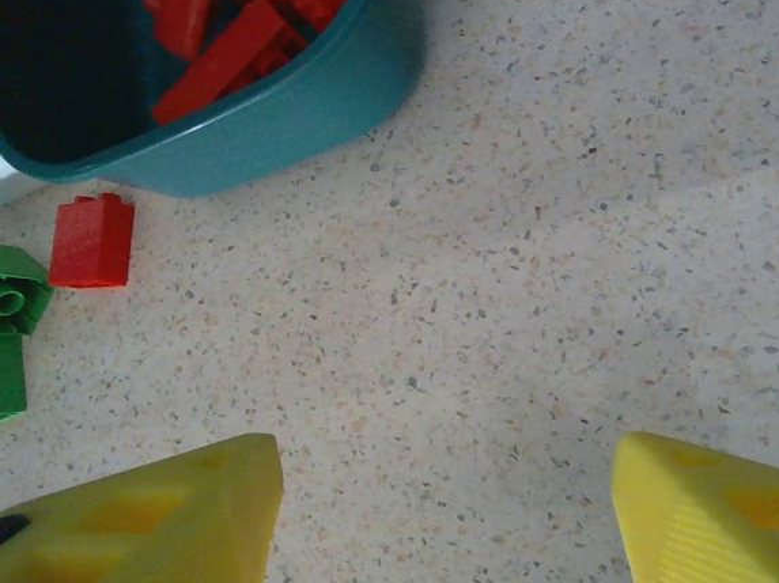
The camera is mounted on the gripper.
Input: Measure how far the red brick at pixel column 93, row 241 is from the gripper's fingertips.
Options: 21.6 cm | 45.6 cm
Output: 21.6 cm
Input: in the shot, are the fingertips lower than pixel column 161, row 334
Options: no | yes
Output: yes
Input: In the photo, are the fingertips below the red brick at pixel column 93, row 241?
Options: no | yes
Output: yes
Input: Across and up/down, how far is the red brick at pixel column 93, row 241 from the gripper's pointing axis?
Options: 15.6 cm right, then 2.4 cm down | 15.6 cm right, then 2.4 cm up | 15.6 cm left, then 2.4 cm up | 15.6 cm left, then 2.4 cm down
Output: 15.6 cm left, then 2.4 cm down
